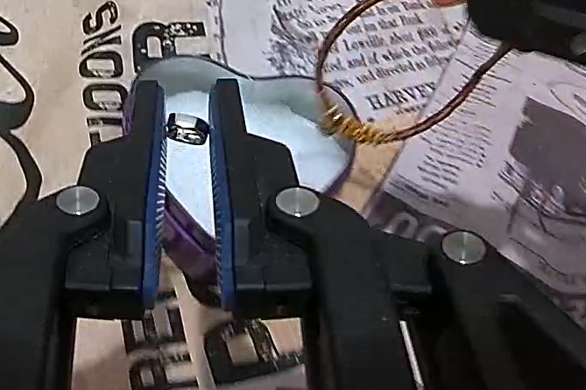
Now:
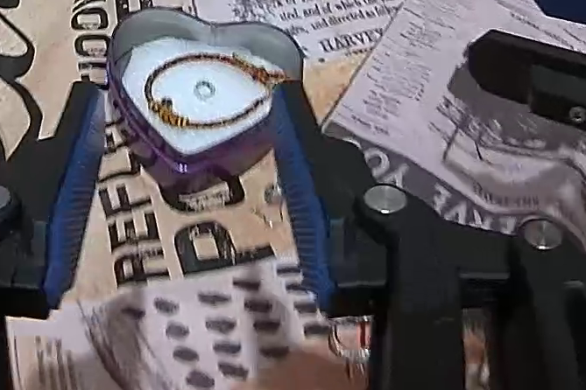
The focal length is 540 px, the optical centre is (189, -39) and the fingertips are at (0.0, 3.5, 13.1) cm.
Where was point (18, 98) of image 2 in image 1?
[13, 154]
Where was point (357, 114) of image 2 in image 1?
[412, 184]
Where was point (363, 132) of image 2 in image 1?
[419, 204]
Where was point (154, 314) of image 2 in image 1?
out of view
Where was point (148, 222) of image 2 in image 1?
[171, 319]
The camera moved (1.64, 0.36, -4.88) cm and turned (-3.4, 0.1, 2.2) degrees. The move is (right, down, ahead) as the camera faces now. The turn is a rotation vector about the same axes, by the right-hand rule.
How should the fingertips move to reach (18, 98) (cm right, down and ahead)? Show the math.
Match in image 1: (13, 154)
Lens distortion: too large to triangulate
Depth ≈ 29.1 cm
Right of the camera ≈ -9.8 cm
Down from the camera ≈ 7.8 cm
Offset = (right, down, depth) - fingertips = (-9.8, 7.8, 29.1) - (0.0, 3.5, 13.1) = (-9.8, 4.3, 16.0) cm
Between the fingers? no
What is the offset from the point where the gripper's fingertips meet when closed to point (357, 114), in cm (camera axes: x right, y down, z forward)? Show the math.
Match in image 1: (412, 184)
Lens distortion: too large to triangulate
Depth ≈ 27.9 cm
Right of the camera ≈ 9.3 cm
Down from the camera ≈ 8.5 cm
Offset = (right, down, depth) - fingertips = (9.3, 8.5, 27.9) - (0.0, 3.5, 13.1) = (9.3, 5.0, 14.8) cm
Between the fingers? no
